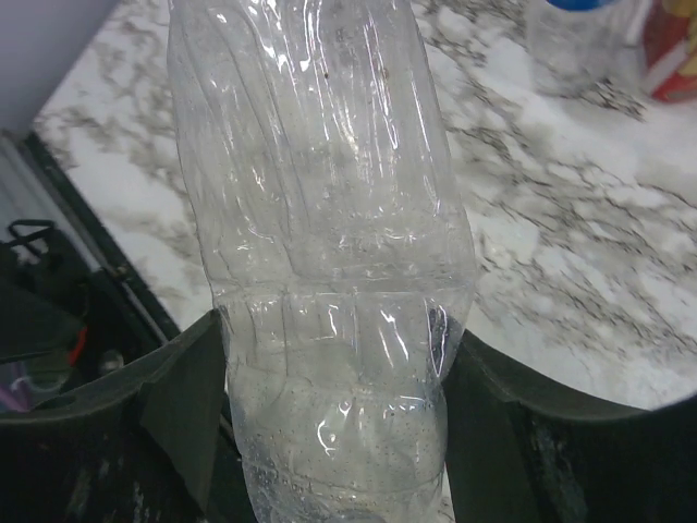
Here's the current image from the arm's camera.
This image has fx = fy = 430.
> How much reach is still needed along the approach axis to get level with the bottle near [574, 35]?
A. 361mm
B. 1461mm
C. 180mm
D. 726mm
C
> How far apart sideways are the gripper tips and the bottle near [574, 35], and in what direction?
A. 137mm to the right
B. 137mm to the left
A
